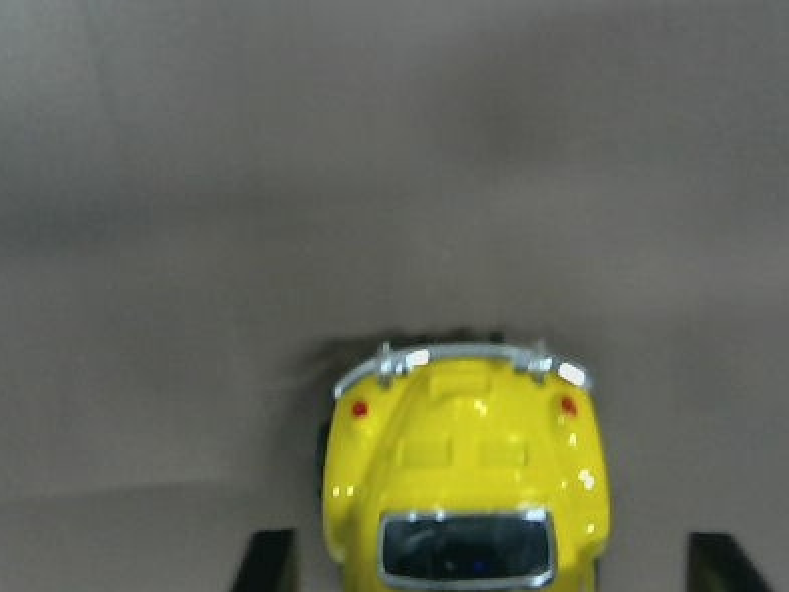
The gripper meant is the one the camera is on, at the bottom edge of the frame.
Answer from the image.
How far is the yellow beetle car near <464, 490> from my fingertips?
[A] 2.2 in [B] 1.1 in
B

